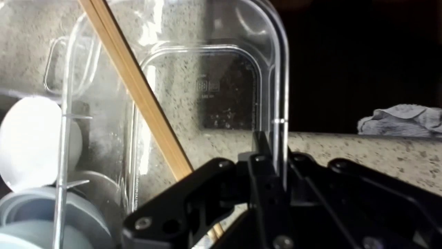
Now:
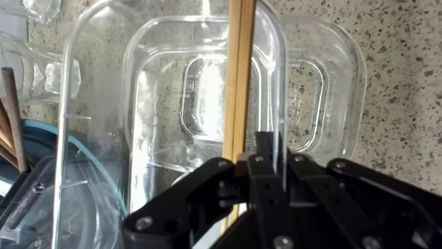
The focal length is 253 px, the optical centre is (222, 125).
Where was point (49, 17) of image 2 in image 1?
out of view
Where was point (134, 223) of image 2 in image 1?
on the gripper
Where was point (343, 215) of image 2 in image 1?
on the gripper
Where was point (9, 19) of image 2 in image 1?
out of view
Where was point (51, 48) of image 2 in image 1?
out of view
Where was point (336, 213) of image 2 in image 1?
on the gripper
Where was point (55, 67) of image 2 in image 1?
out of view
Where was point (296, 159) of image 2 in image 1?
on the gripper
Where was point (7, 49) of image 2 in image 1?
out of view
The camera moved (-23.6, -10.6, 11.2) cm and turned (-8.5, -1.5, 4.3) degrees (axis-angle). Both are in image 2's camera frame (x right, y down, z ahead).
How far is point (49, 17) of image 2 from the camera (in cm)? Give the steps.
In image 1: out of view, so can't triangulate
Depth by eye ≈ 34.0 cm
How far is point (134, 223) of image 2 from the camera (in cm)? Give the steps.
In image 1: it moves with the camera, so can't triangulate
Depth by eye ≈ 8.4 cm
